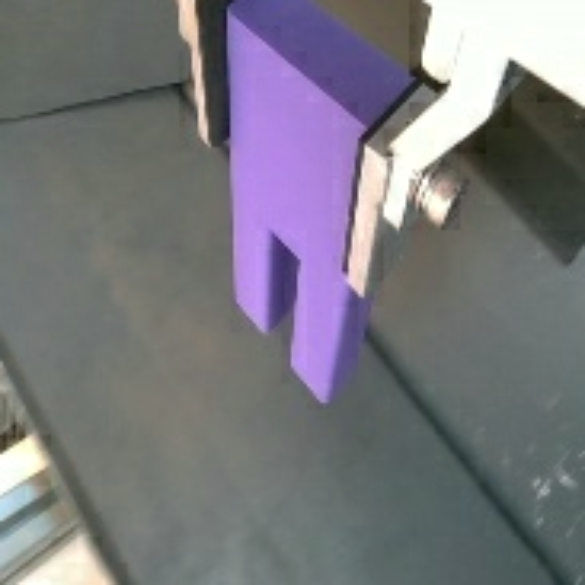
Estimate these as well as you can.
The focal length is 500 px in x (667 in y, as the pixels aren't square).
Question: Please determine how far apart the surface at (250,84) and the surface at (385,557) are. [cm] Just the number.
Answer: 26.4

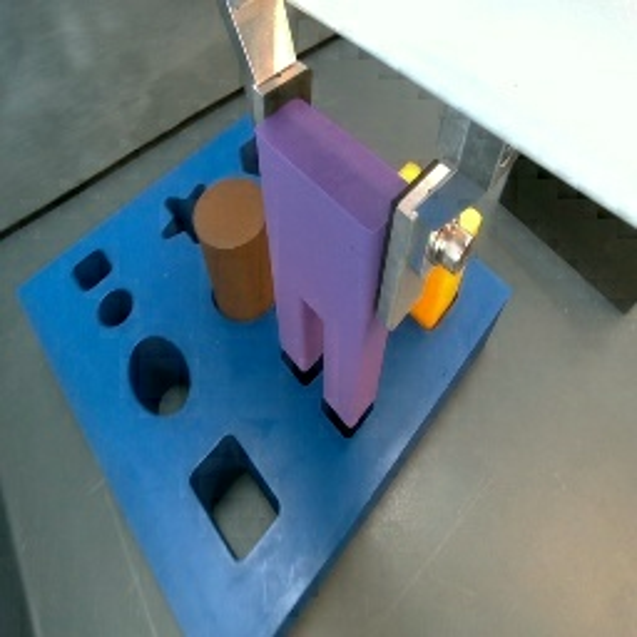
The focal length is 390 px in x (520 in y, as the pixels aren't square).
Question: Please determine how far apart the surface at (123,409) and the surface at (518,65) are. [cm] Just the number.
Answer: 21.9

